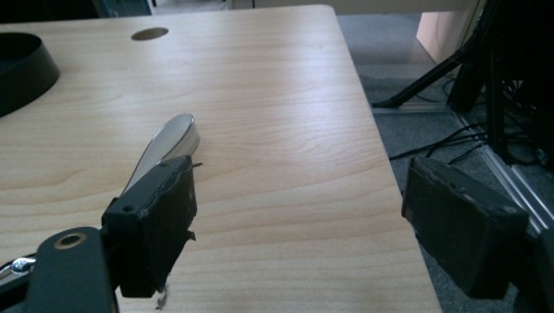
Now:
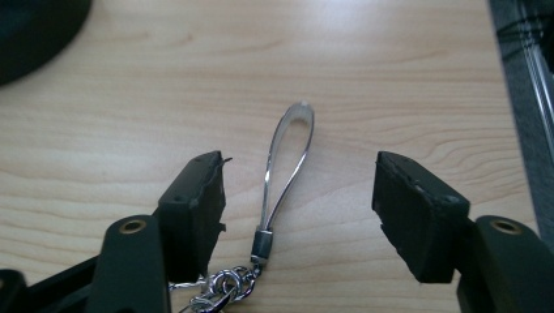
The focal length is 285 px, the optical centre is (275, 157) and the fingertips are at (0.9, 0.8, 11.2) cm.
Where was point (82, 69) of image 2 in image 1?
[24, 119]
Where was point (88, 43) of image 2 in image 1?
[37, 105]
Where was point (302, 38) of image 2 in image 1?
[206, 89]
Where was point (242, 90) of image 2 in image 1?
[149, 121]
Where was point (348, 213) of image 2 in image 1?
[233, 191]
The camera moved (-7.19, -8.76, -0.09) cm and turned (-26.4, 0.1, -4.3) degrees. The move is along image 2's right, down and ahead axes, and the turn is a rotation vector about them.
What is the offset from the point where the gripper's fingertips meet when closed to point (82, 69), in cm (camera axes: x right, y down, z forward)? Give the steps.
In image 1: (24, 119)
Lens distortion: small
With the camera's turn undone = (24, 119) rotated by (26.4, -0.1, 4.3) degrees = (-22, -61)
Disparity in y = -61 - 69 = -130 px
Pixels from centre = -61 - 157 = -218 px
Depth = (focal length * move down - pixels from centre * move ahead) / disparity = (285 * (-8.76) - (-218) * (-0.09)) / (-130) = (-2496.6 - 19.62) / (-130) = -2516.22 / (-130) = 19.4 cm
Right of the camera: about -13.3 cm
Down from the camera: about -6.1 cm
Offset = (right, down, depth) - fingertips = (-13.3, -6.1, 19.4) - (0.9, 0.8, 11.2) = (-14.2, -6.9, 8.2) cm
Between the fingers? no
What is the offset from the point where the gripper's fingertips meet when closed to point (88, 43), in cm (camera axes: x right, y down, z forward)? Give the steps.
In image 1: (37, 105)
Lens distortion: small
With the camera's turn undone = (37, 105) rotated by (26.4, -0.1, 4.3) degrees = (-12, -81)
Disparity in y = -81 - 43 = -124 px
Pixels from centre = -81 - 157 = -238 px
Depth = (focal length * move down - pixels from centre * move ahead) / disparity = (285 * (-8.76) - (-238) * (-0.09)) / (-124) = (-2496.6 - 21.42) / (-124) = -2518.02 / (-124) = 20.3 cm
Right of the camera: about -13.5 cm
Down from the camera: about -8.2 cm
Offset = (right, down, depth) - fingertips = (-13.5, -8.2, 20.3) - (0.9, 0.8, 11.2) = (-14.4, -9.0, 9.1) cm
Between the fingers? no
